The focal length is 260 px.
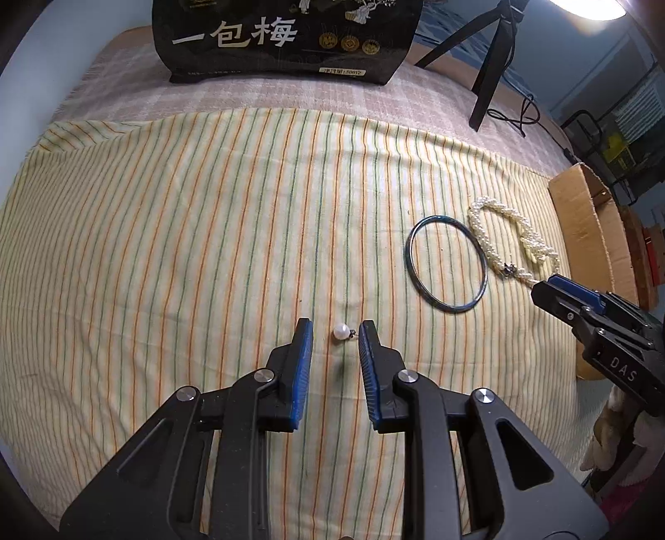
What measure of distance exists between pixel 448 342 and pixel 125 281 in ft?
0.67

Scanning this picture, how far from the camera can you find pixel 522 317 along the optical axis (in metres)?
0.17

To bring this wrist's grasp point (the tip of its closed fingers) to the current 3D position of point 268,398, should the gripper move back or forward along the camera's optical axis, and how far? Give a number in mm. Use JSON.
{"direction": "back", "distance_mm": 59}

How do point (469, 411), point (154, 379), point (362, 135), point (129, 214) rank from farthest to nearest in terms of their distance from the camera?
point (362, 135), point (129, 214), point (154, 379), point (469, 411)

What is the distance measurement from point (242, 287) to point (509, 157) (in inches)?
12.44

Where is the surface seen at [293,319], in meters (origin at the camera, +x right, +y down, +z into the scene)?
(-0.021, 0.030, 0.134)

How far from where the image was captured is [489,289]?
0.17 metres

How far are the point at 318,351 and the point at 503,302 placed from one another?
0.15 m

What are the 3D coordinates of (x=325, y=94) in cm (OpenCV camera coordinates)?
(-0.7, -15.1, 19.5)

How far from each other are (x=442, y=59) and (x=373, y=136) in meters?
0.31

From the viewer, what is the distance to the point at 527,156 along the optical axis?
10.16 inches

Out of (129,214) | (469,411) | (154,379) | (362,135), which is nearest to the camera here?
(469,411)

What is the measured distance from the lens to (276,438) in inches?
4.41

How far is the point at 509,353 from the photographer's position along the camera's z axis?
0.16m

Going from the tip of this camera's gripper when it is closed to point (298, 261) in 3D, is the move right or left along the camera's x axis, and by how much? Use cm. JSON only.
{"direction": "left", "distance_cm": 1.9}

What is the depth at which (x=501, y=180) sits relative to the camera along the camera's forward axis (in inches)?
8.25

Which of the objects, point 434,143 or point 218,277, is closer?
point 218,277

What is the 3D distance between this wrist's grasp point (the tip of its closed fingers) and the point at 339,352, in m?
0.01

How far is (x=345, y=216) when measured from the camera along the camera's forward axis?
0.16 metres

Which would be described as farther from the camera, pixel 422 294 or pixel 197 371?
pixel 422 294

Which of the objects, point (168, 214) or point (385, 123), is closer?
point (168, 214)

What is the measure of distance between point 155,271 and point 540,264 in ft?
1.04

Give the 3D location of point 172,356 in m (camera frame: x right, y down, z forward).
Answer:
(-0.086, 0.050, 0.111)

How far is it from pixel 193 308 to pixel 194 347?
0.02m

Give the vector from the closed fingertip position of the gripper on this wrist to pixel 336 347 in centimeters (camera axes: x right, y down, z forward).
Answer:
(0.2, 1.2, 0.4)

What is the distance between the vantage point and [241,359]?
12.1cm

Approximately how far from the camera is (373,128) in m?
0.19
